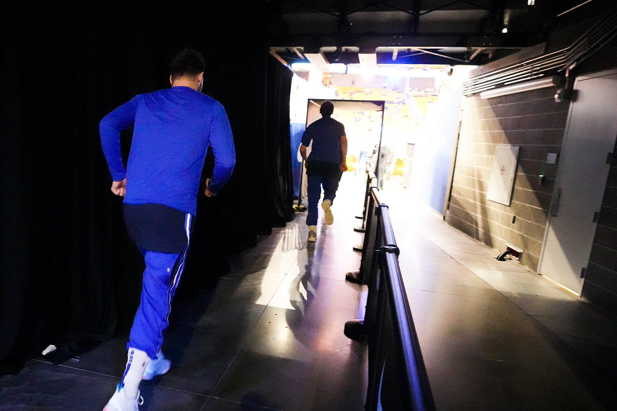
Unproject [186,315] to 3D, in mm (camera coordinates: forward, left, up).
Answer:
(2889, 968, -880)

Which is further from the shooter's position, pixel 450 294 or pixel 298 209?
pixel 298 209

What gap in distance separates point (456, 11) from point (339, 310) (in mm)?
4612

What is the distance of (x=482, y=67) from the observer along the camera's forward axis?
677cm

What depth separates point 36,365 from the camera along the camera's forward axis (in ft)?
6.88

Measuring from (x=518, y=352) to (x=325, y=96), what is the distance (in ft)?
36.6

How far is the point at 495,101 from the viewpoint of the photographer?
6.22m

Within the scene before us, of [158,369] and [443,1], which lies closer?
[158,369]

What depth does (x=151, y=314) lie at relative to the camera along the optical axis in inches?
69.7

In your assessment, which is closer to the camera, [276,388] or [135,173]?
[135,173]

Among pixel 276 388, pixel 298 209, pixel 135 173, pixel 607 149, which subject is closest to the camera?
pixel 135 173

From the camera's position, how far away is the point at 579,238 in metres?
4.10

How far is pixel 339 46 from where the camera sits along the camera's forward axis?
5538 millimetres

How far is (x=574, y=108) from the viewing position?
435 centimetres

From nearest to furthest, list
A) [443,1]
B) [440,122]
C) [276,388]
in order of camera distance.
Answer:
[276,388] → [443,1] → [440,122]

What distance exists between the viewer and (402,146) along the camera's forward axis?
56.5 feet

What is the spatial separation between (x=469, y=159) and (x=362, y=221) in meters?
2.37

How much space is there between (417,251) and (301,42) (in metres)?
3.61

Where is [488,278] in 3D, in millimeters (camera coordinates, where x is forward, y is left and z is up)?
(4501, -2213, -896)

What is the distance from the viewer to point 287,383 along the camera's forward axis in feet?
7.07

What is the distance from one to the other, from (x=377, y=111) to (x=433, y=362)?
628 cm

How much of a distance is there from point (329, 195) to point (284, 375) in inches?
134

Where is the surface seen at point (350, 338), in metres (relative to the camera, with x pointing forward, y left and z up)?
(2.74, -0.32, -1.01)
